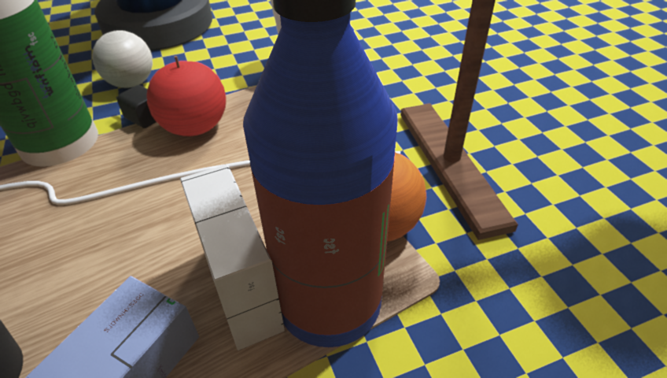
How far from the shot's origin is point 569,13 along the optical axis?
1.987ft

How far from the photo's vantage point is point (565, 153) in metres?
0.408

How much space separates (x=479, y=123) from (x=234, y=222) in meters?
0.278

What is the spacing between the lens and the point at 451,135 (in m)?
0.368

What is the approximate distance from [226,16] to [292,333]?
47.5 cm

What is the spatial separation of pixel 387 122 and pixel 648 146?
0.338 meters

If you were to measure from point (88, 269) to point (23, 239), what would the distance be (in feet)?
0.215

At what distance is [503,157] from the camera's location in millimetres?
407

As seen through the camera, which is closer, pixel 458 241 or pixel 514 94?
pixel 458 241

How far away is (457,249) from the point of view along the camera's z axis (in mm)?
336

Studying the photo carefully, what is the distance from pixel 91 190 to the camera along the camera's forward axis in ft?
1.258

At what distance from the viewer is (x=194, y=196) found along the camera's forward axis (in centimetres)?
27.2

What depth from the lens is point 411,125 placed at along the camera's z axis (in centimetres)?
42.5

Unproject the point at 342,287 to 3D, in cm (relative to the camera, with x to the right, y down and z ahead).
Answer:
(0.5, 5.0, 24.0)

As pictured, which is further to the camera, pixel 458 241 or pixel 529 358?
pixel 458 241

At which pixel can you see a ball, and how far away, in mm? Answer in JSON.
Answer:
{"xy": [122, 59], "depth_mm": 461}

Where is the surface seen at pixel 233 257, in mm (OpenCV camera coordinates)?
(-51, 35, 240)

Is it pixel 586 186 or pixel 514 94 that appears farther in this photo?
pixel 514 94
